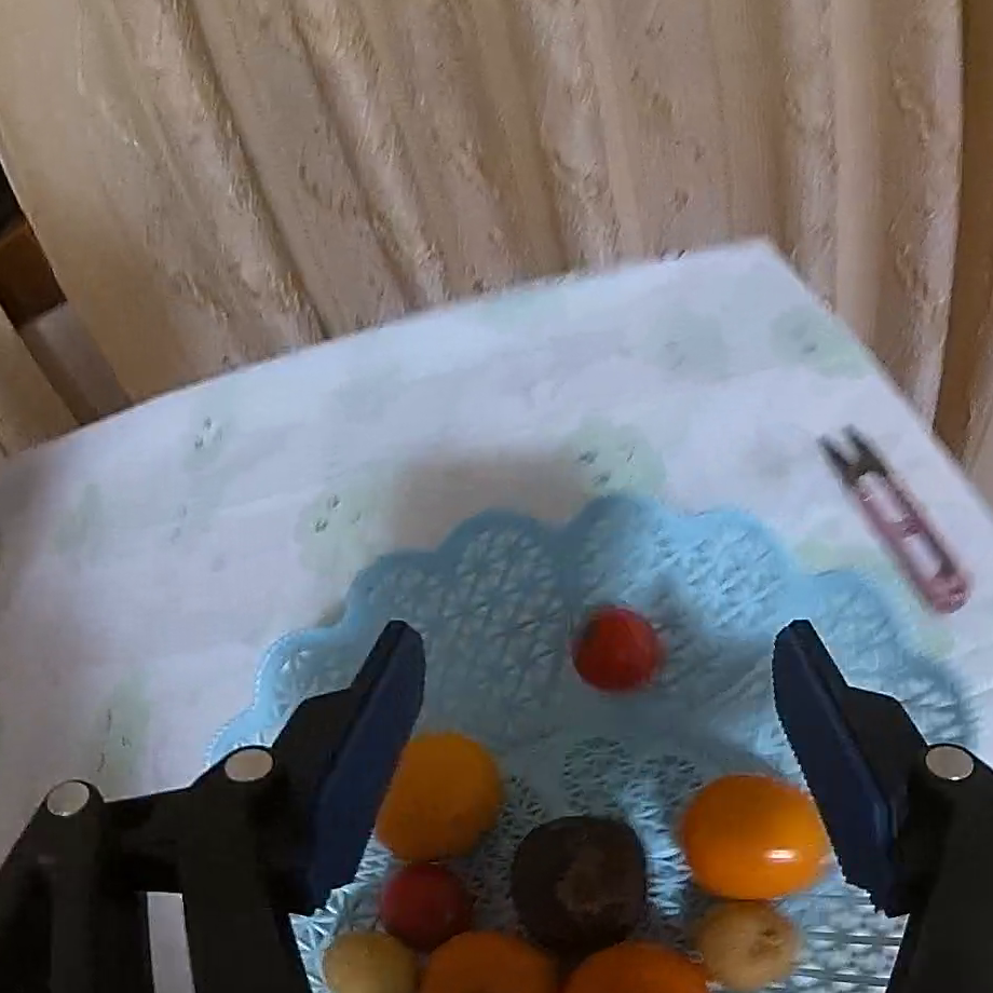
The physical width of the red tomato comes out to 2.9 cm.
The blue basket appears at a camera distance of 21.1 cm.
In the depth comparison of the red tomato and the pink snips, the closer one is the red tomato.
